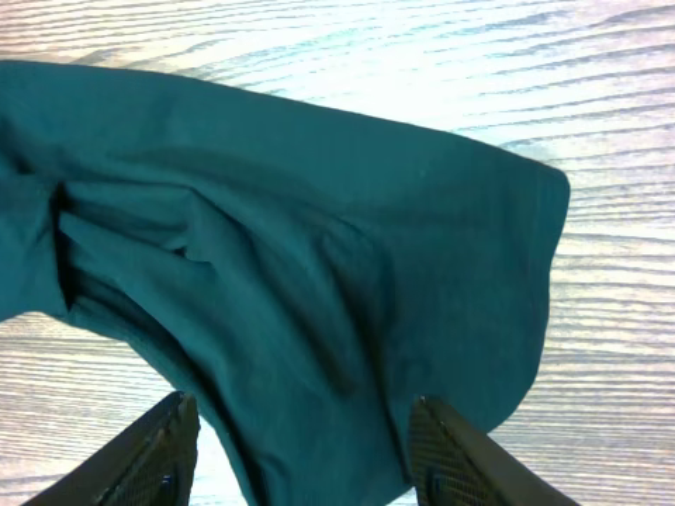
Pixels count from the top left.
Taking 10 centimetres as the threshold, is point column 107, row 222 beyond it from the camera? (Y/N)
Y.
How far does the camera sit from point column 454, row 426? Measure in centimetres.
About 7.7 centimetres.
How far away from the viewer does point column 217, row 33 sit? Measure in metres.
Somewhere near 0.276 metres.
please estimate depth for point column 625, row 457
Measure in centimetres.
27.5 centimetres, roughly.
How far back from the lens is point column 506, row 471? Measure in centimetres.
Looks like 6.3 centimetres.
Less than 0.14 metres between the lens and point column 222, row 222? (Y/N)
N.
